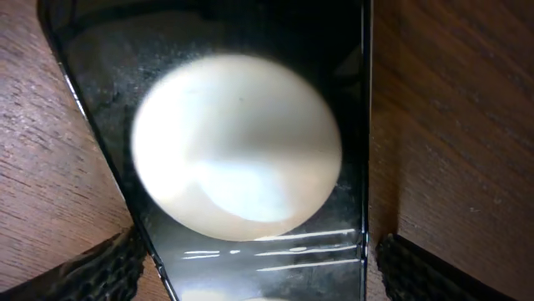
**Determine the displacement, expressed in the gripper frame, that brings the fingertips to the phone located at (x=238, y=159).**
Estimate: 0.6 cm to the left, 4.0 cm up and 1.0 cm back.

